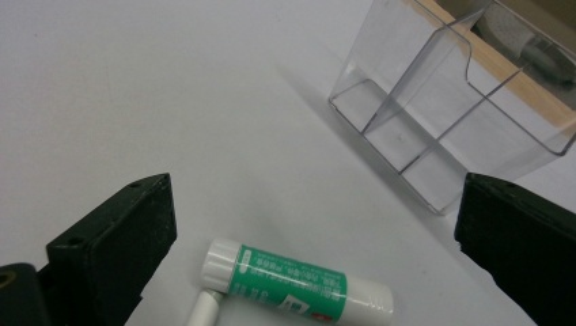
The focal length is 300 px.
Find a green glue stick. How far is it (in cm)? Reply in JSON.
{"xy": [330, 296], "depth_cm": 14.4}
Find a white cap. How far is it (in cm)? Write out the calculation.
Pixel: (219, 265)
Endpoints: (212, 288), (226, 240)
Span in pixels = √((226 - 212)² + (288 - 240)²) = 50 px
True span ≈ 2.5 cm
Depth = focal length × true span / span in pixels = 300 × 2.5 / 50 = 15.0 cm
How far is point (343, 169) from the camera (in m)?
0.215
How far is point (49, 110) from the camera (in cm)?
18.7
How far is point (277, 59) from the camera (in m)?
0.259
